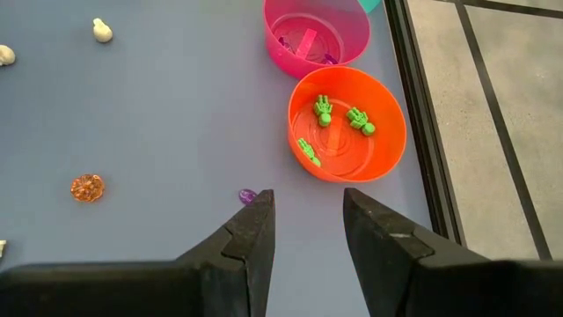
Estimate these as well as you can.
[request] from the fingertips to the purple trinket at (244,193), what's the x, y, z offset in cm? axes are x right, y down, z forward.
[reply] (-4.3, 1.5, 15.9)
